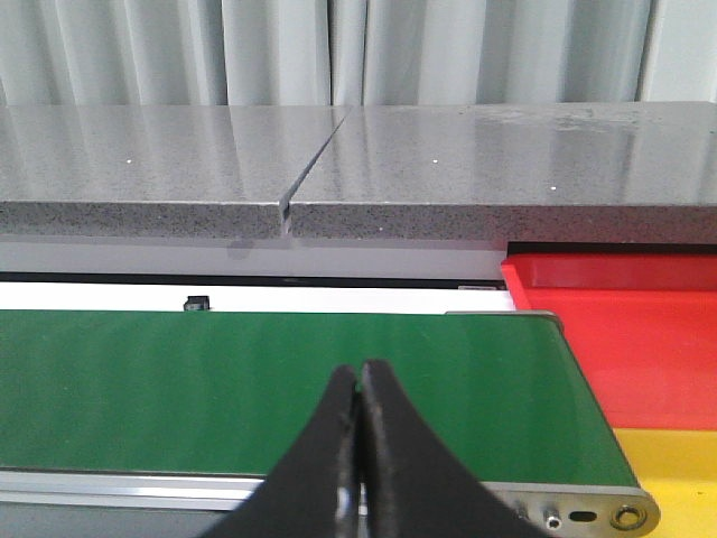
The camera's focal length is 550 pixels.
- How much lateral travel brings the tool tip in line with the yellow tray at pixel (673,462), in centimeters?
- 18.5 cm to the right
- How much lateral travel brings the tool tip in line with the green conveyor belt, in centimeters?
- 14.4 cm to the left
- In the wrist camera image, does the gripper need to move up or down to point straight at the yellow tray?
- down
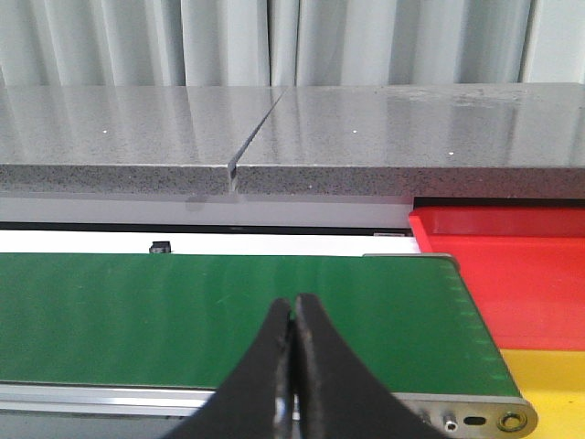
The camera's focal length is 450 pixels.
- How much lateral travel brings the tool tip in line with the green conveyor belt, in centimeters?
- 9.4 cm to the left
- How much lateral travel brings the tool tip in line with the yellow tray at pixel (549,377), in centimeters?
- 18.5 cm to the right
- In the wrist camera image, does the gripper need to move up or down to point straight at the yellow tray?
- down
